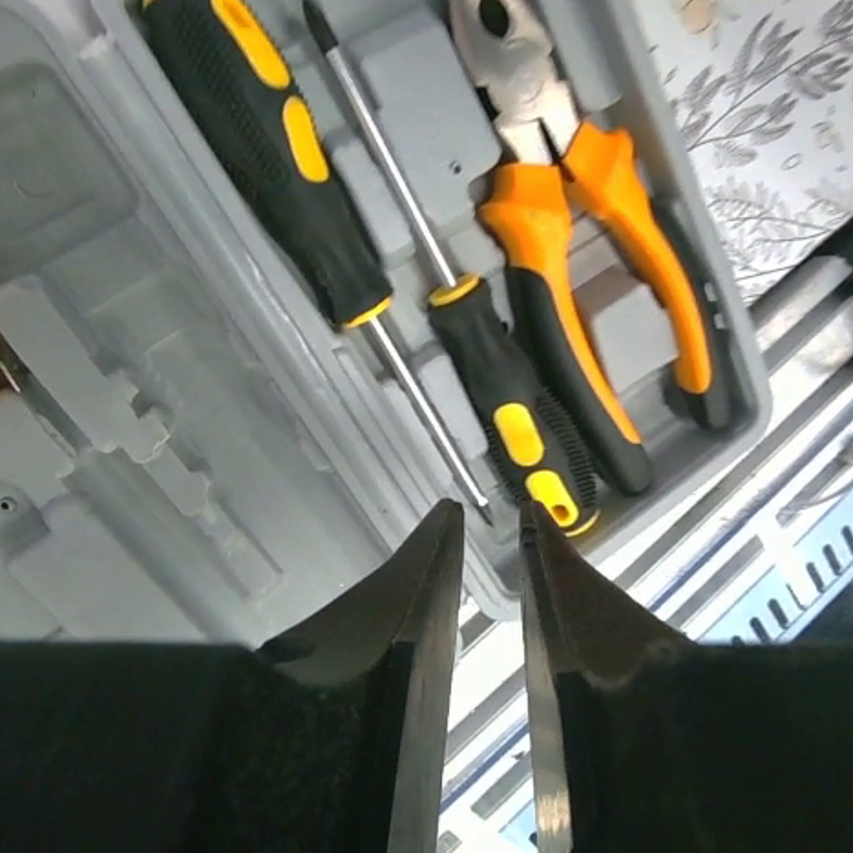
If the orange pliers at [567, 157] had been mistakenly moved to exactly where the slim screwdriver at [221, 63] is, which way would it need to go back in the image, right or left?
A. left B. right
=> B
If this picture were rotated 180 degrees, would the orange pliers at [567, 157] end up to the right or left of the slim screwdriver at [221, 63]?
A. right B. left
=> B
